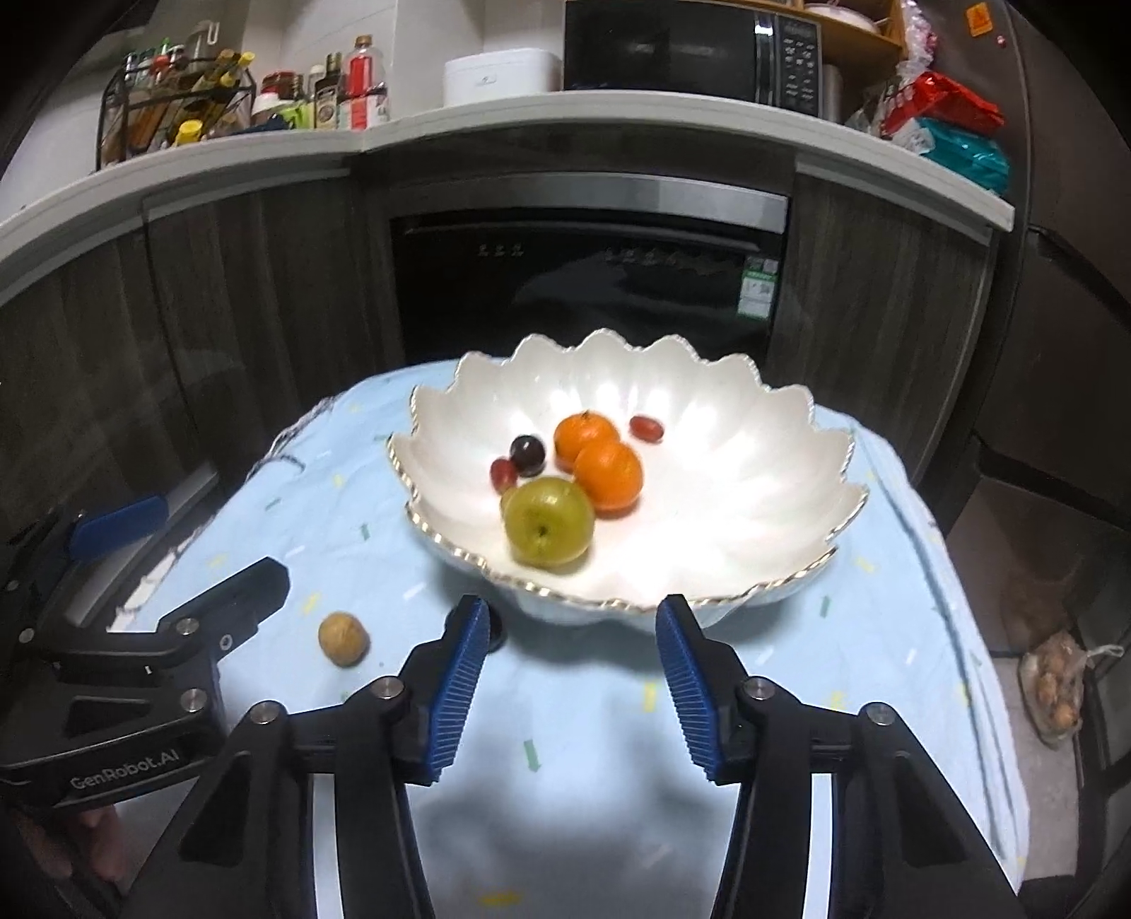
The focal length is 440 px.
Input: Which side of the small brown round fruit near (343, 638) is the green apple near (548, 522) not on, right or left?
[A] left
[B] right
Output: [A] left
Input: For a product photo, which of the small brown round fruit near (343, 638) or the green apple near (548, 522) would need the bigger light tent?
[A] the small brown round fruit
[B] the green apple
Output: [B] the green apple
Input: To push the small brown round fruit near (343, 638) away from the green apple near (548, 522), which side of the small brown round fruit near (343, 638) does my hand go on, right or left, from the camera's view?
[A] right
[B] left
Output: [A] right
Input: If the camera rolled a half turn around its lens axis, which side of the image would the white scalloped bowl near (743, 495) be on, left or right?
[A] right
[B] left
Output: [B] left
